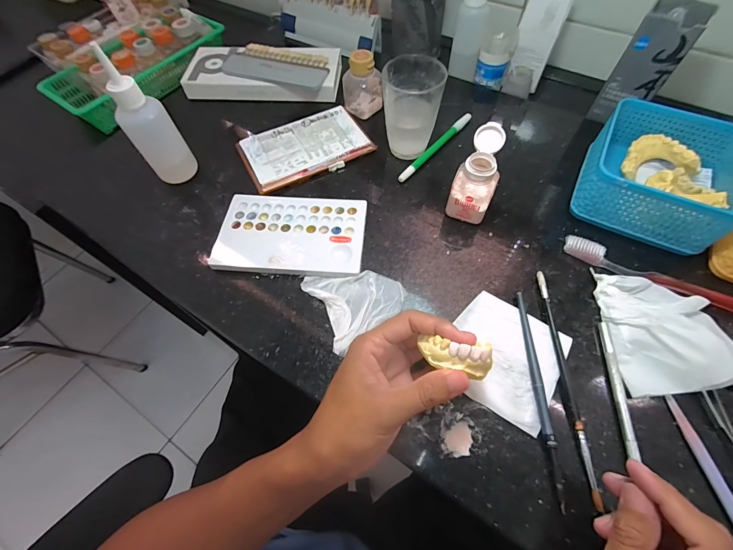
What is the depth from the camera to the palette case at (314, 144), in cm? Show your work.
Opposite edges: (246, 168), (359, 126)
True size across the line of sight ≈ 15.2 cm
Apparent size = √((359 − 246)² + (168 − 126)²) = 121 px
Focal length ≈ 340 px
Distance from the camera = focal length × true size ÷ apparent size = 340 × 15.2 ÷ 121 = 42.7 cm
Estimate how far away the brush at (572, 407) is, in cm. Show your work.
Opposite edges: (536, 275), (599, 513)
True size across the line of sight ≈ 20.6 cm
Apparent size = √((599 − 536)² + (513 − 275)²) = 246 px
Distance from the camera = focal length × true size ÷ apparent size = 340 × 20.6 ÷ 246 = 28.5 cm
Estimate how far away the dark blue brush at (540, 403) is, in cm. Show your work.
Opposite edges: (516, 295), (564, 511)
True size across the line of sight ≈ 18.3 cm
Apparent size = √((564 − 516)² + (511 − 295)²) = 221 px
Distance from the camera = focal length × true size ÷ apparent size = 340 × 18.3 ÷ 221 = 28.2 cm
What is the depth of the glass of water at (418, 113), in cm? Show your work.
Opposite edges: (412, 54), (412, 160)
True size across the line of sight ≈ 12.4 cm
Apparent size = 160 − 54 = 106 px
Distance from the camera = focal length × true size ÷ apparent size = 340 × 12.4 ÷ 106 = 39.8 cm
